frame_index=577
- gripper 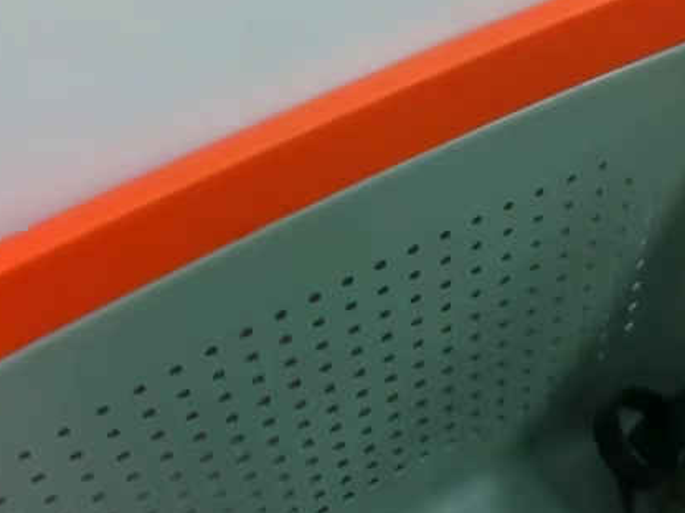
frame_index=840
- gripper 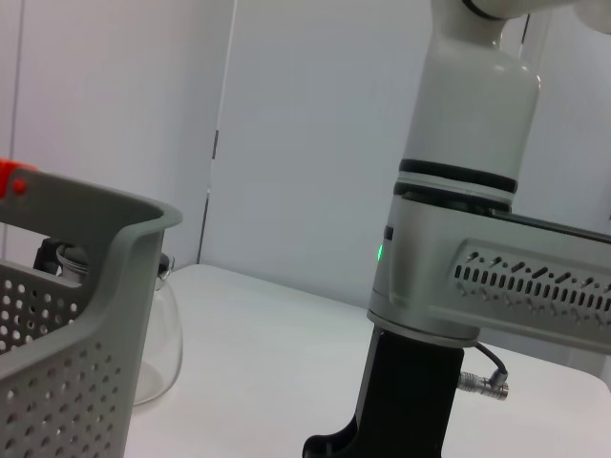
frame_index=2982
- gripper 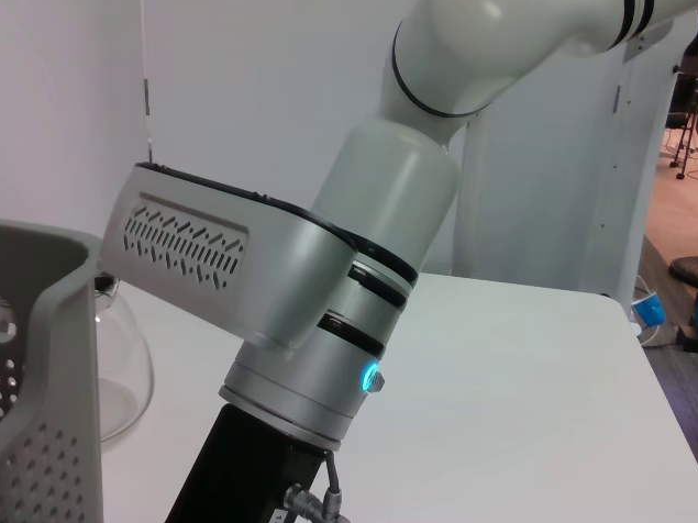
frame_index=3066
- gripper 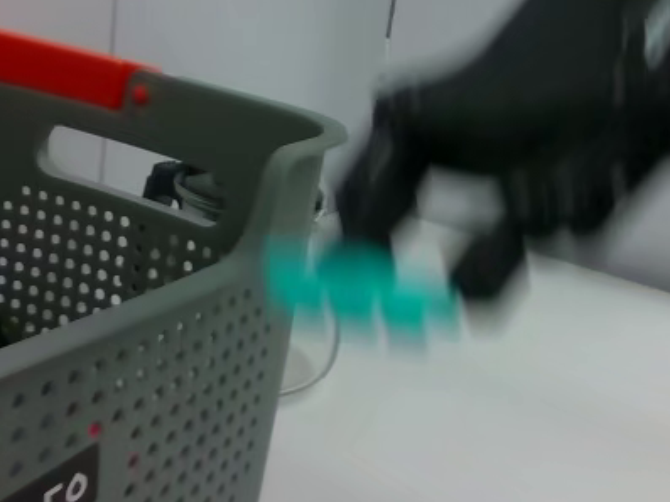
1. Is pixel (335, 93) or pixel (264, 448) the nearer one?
pixel (264, 448)
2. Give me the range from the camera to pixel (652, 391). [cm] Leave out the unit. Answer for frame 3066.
68.7
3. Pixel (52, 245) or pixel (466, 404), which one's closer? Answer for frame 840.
pixel (52, 245)
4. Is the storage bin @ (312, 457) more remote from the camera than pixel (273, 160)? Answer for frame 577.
yes
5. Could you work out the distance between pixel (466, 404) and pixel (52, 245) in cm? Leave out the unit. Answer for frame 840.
42.4
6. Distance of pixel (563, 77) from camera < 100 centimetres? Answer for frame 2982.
yes
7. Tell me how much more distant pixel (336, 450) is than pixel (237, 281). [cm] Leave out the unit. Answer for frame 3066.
19.7
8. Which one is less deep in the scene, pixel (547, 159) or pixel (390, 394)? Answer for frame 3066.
pixel (547, 159)
